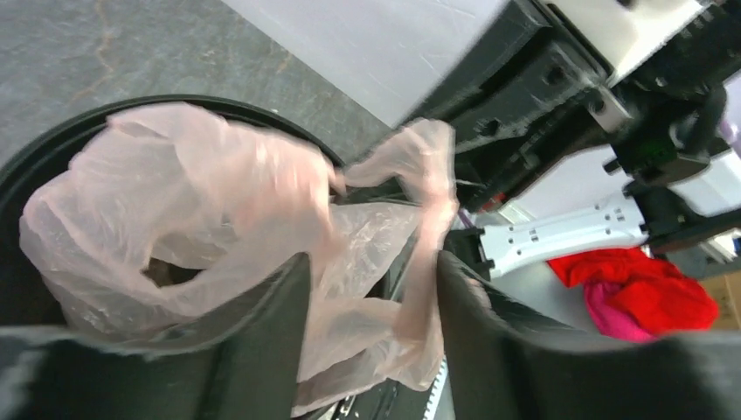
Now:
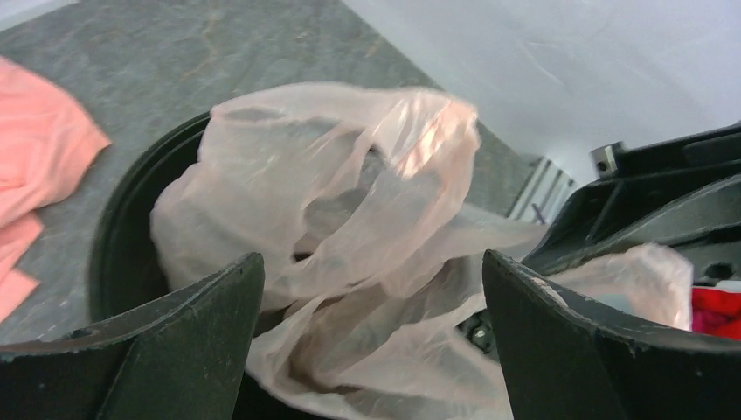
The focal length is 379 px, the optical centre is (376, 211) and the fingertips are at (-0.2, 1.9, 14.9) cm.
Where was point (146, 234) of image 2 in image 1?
[17, 243]
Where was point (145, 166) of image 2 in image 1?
[22, 166]
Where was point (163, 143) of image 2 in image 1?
[41, 144]
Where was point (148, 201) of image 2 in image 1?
[21, 204]
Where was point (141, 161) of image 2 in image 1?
[15, 160]
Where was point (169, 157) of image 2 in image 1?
[53, 157]
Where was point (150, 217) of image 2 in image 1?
[19, 224]
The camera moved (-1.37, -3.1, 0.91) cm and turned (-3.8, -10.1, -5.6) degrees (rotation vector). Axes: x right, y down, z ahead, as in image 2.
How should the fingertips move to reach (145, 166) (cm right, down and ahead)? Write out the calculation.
In image 1: (22, 166)
Lens distortion: small
Without the rotation = (22, 166) rotated by (3.8, 10.1, 5.6) degrees = (133, 120)
Disparity in y = 120 - 166 = -46 px
Pixels from centre = 120 - 211 = -91 px
Depth = (focal length * move down - pixels from centre * move ahead) / disparity = (379 * (-3.1) - (-91) * 0.91) / (-46) = (-1174.9 - (-82.81)) / (-46) = -1092.09 / (-46) = 23.7 cm
Right of the camera ≈ -14.6 cm
Down from the camera ≈ -2.8 cm
Offset = (right, down, depth) - fingertips = (-14.6, -2.8, 23.7) - (-0.2, 1.9, 14.9) = (-14.4, -4.7, 8.8) cm
Is that point where the fingertips would close? no
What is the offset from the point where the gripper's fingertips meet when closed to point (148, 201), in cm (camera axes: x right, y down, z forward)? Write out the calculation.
In image 1: (21, 204)
Lens distortion: small
Without the rotation = (21, 204) rotated by (3.8, 10.1, 5.6) degrees = (131, 154)
Disparity in y = 154 - 201 = -47 px
Pixels from centre = 154 - 211 = -57 px
Depth = (focal length * move down - pixels from centre * move ahead) / disparity = (379 * (-3.1) - (-57) * 0.91) / (-47) = (-1174.9 - (-51.87)) / (-47) = -1123.03 / (-47) = 23.9 cm
Right of the camera ≈ -14.6 cm
Down from the camera ≈ -0.6 cm
Offset = (right, down, depth) - fingertips = (-14.6, -0.6, 23.9) - (-0.2, 1.9, 14.9) = (-14.4, -2.5, 9.0) cm
Is that point where the fingertips would close? no
